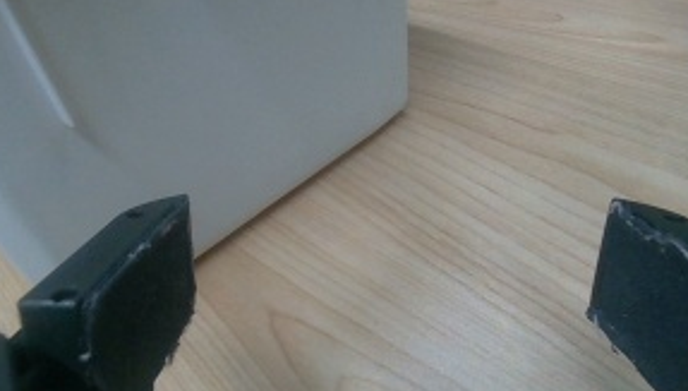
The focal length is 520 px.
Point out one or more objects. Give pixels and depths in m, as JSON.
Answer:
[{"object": "box", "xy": [133, 61], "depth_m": 0.128}]

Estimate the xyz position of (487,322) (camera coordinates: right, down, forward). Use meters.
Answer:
(0.040, 0.036, 0.146)

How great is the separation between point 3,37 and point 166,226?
5.9 centimetres

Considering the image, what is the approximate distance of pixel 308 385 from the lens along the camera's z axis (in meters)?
0.139

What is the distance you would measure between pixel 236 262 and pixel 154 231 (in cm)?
9.5

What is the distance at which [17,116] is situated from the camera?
0.376 feet

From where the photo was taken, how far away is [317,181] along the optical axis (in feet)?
0.666

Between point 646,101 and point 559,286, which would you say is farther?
point 646,101

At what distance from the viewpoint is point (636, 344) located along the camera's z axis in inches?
3.35

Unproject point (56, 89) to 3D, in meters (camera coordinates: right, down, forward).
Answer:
(-0.065, -0.024, 0.117)

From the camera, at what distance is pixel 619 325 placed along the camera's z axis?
0.292 ft

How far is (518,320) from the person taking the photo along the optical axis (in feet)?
0.477

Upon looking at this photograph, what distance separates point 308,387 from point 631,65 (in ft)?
0.661

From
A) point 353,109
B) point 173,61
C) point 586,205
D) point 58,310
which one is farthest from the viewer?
point 353,109

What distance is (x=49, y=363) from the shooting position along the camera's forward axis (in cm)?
6.5

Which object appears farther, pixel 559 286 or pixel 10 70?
pixel 559 286

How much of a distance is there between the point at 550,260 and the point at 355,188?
2.88 inches

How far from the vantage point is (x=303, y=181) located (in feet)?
0.641
